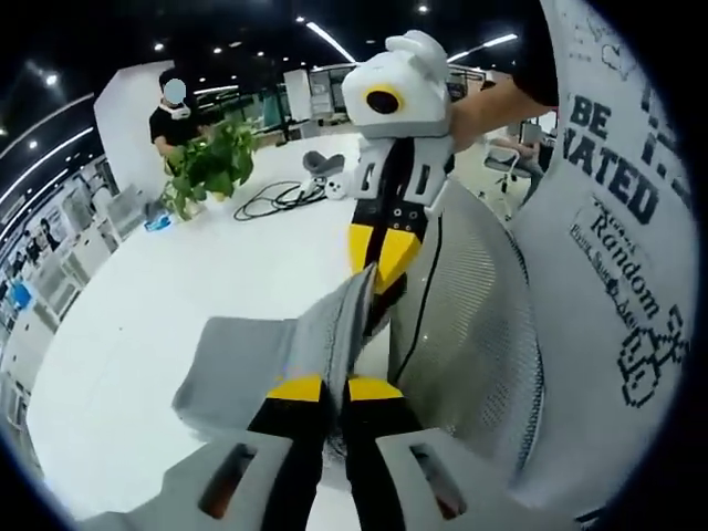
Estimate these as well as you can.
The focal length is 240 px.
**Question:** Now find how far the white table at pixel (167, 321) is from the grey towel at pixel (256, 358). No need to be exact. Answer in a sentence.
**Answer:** Between the grey towel at pixel (256, 358) and the white table at pixel (167, 321), the distance is 243 mm.

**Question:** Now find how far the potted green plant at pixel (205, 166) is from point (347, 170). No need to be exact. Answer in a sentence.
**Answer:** Between point (347, 170) and the potted green plant at pixel (205, 166), the distance is 515 mm.

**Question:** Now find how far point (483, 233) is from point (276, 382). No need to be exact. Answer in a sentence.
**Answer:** Between point (276, 382) and point (483, 233), the distance is 319 mm.

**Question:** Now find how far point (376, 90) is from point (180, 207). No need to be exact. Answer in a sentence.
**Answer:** Between point (180, 207) and point (376, 90), the distance is 740 mm.

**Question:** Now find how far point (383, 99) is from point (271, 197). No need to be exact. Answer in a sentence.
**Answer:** Between point (271, 197) and point (383, 99), the distance is 670 mm.

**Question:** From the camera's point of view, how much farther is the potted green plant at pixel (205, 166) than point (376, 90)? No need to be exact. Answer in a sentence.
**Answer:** The camera's distance to the potted green plant at pixel (205, 166) is greater than its distance to point (376, 90) by 446 mm.

